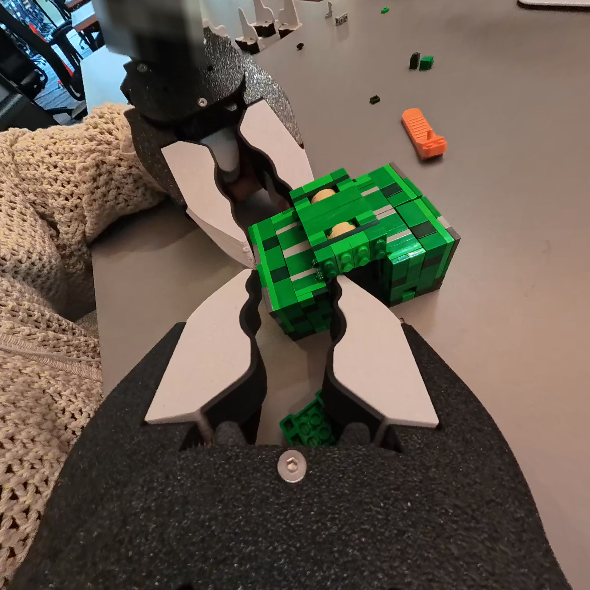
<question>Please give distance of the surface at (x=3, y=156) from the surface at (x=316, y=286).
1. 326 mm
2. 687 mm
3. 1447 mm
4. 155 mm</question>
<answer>1</answer>
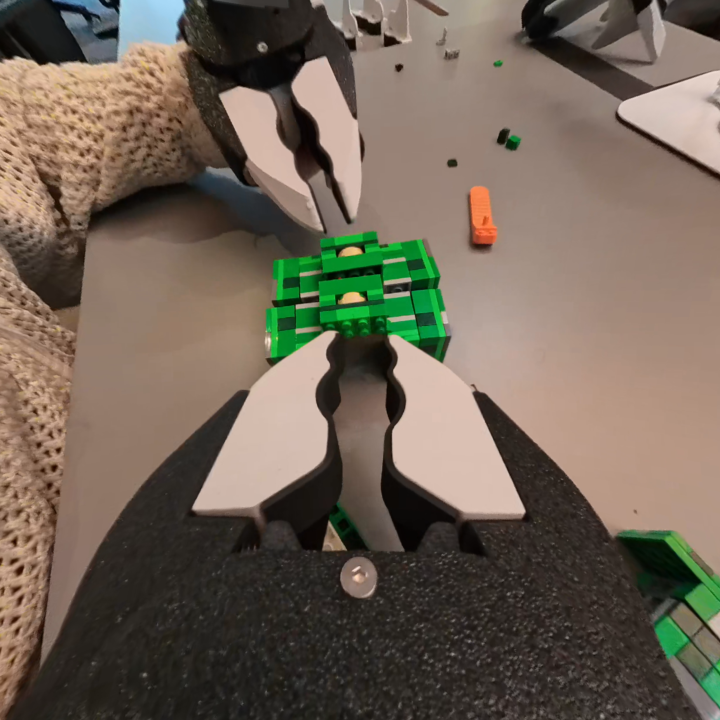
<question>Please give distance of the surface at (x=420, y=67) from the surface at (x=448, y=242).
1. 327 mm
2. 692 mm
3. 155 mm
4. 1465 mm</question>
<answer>1</answer>
